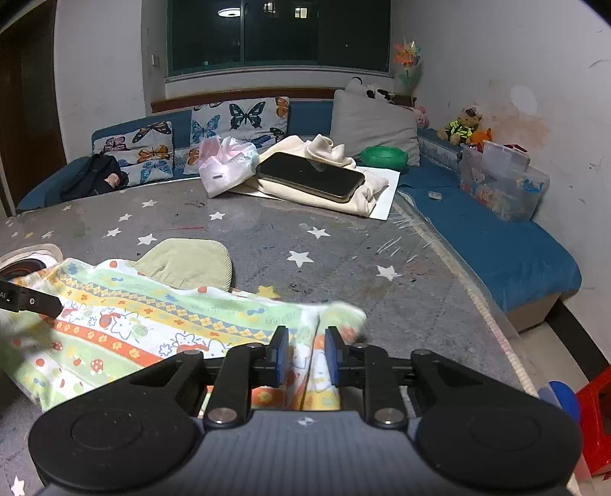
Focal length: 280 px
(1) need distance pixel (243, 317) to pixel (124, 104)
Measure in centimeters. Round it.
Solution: approx. 212 cm
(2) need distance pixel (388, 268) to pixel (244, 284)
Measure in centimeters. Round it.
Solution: approx. 14 cm
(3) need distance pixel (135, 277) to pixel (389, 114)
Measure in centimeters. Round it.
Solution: approx. 187 cm
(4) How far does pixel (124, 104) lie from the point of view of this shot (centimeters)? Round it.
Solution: approx. 147 cm
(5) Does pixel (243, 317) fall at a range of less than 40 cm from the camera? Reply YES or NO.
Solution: YES
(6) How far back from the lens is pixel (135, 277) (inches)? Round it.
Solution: approx. 9 in
